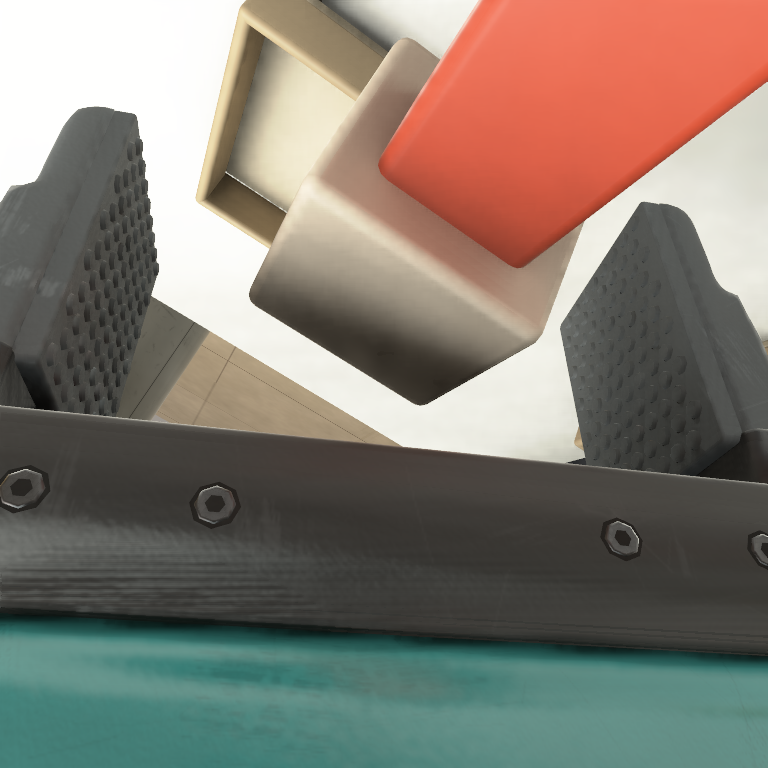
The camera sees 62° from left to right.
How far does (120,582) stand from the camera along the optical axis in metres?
0.057

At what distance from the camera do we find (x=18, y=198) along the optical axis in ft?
0.293

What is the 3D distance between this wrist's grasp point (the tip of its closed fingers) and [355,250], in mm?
54

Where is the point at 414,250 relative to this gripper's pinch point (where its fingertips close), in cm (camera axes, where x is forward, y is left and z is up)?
(-5.5, -0.3, -1.4)

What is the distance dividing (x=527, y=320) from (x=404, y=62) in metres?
0.036

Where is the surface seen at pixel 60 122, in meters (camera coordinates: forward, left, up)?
(0.266, 0.135, 0.109)

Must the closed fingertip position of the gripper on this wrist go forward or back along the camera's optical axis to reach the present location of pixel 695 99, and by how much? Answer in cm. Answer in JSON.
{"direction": "back", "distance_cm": 7.6}

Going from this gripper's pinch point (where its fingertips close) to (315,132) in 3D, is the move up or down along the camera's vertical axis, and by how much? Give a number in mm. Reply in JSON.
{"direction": "up", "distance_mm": 51}

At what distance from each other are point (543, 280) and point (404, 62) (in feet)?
0.107

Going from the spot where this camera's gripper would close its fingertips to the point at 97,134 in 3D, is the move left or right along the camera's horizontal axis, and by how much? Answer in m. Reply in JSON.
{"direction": "left", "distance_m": 0.045}

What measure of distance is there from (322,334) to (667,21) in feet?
0.201

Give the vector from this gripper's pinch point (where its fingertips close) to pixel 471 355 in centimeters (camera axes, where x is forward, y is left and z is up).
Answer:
(-4.3, -1.2, -2.6)

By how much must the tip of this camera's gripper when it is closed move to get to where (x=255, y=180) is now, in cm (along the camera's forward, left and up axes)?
(10.8, 4.8, 4.6)

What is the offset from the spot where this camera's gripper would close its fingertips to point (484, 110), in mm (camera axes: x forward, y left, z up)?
(-67, -10, -3)

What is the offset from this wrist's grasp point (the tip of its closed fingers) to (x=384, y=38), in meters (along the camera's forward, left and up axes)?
(0.043, 0.000, 0.064)

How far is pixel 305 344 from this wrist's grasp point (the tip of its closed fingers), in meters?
0.221

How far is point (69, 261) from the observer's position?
0.085 meters

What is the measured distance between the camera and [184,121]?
23.3cm

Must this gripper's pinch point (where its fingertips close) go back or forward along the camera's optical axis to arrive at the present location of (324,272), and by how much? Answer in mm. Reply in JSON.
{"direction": "back", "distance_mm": 45}

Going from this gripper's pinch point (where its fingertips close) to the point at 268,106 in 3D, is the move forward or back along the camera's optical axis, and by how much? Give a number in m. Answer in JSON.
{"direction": "forward", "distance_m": 0.075}
